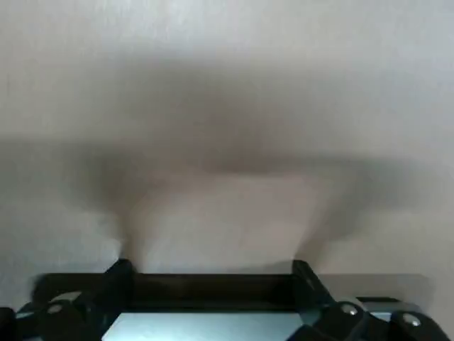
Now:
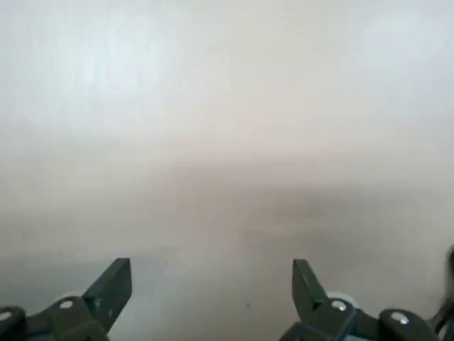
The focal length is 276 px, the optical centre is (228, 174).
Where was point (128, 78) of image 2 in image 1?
out of view
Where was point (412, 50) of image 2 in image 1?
out of view
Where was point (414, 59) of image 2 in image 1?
out of view
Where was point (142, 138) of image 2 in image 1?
[251, 25]
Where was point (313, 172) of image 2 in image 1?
out of view
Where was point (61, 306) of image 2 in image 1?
on the gripper
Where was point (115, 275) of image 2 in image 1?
on the gripper
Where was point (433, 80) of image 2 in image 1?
out of view
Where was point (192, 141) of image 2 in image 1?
[353, 48]
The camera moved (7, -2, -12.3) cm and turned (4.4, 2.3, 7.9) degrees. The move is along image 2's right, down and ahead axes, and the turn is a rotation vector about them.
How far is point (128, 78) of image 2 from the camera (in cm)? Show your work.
In image 1: out of view, so can't triangulate
Estimated depth ≈ 22.6 cm
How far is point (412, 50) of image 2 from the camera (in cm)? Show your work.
In image 1: out of view, so can't triangulate
Estimated depth ≈ 24.0 cm
